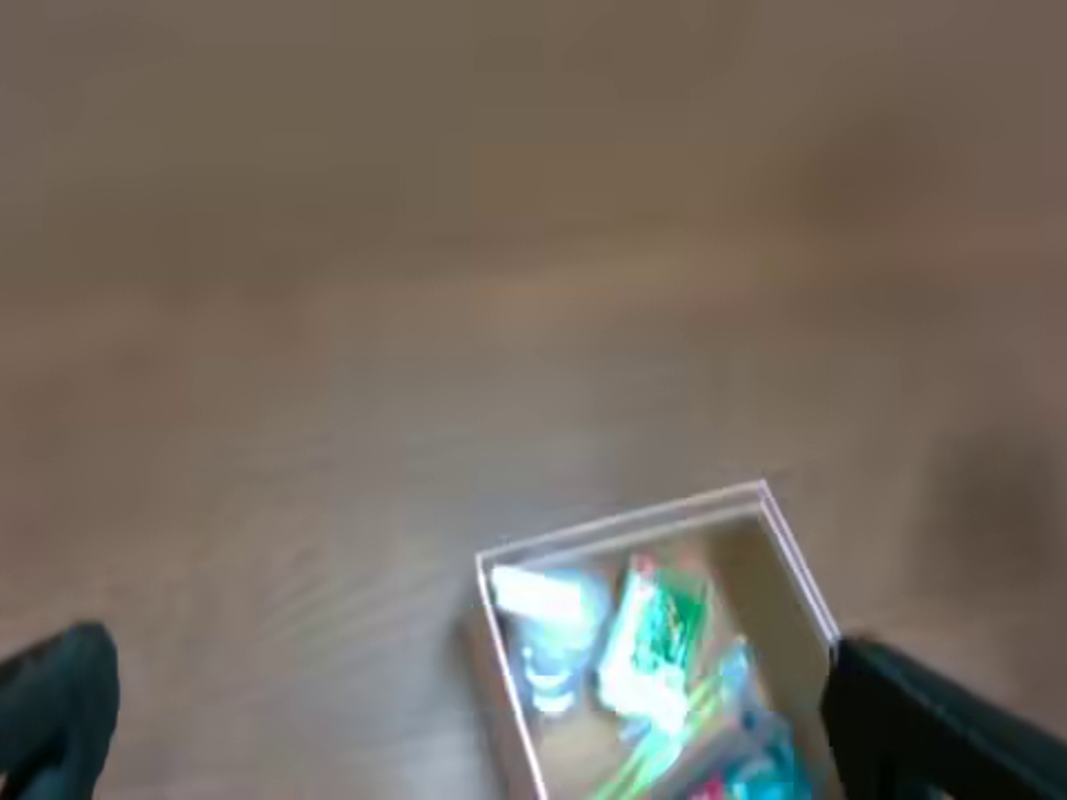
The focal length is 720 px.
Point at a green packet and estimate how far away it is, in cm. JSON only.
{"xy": [659, 625], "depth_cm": 46.5}
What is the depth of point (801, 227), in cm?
68.5
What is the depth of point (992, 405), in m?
0.61
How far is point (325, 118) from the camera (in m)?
0.48
